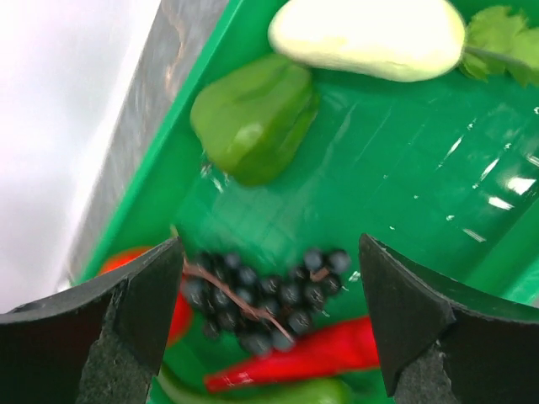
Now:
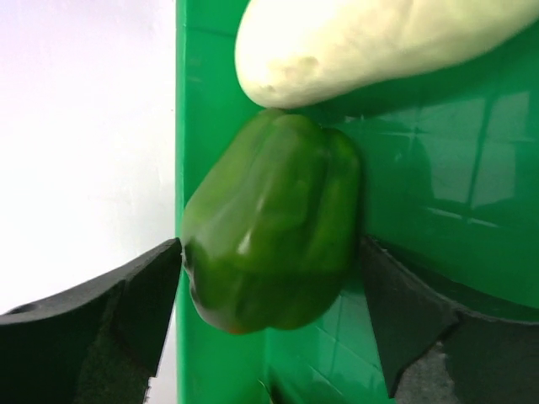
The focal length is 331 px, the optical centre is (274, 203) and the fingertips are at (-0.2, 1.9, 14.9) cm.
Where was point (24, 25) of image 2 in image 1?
out of view
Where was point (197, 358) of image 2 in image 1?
[144, 194]
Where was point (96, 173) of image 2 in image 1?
out of view
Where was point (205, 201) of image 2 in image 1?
[231, 90]
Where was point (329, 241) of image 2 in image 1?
[291, 145]
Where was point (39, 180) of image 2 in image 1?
out of view
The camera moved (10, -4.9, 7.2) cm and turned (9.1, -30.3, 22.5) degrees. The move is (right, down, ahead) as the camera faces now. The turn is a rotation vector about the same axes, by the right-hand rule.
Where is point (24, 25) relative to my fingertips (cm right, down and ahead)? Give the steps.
In image 1: out of view, so can't triangulate
Estimated depth ≈ 24.5 cm
Right of the camera ≈ -18.8 cm
Down from the camera ≈ -13.3 cm
From the fingertips = (right, down, depth) − fingertips = (-18.8, -13.3, 24.5) − (-0.2, 1.9, 14.9) = (-18.6, -15.2, 9.6) cm
Would the fingertips close on that exact spot? no
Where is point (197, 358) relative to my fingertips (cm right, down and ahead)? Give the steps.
In image 1: (144, 194)
Lens distortion: small
With the camera's turn undone = (144, 194) rotated by (-9.1, 30.3, -22.5) degrees = (338, 261)
Disparity in x = 338 − 197 = 141 px
Pixels from centre = 338 − 274 = 64 px
Depth = (focal length × move right − pixels from centre × move ahead) ÷ disparity = (331 × 10 − 64 × 7.2) ÷ 141 = (3310 − 460.8) ÷ 141 = 2849.2 ÷ 141 = 20.2 cm
Right of the camera = (x − centre x) × depth ÷ focal length = (197 − 274) × 20.2 ÷ 331 = -4.7 cm
Down from the camera = (y − centre y) × depth ÷ focal length = (358 − 203) × 20.2 ÷ 331 = 9.5 cm
From the fingertips = (right, down, depth) − fingertips = (-4.7, 9.5, 20.2) − (-0.2, 1.9, 14.9) = (-4.5, 7.6, 5.3) cm
Would the fingertips close on that exact spot? no
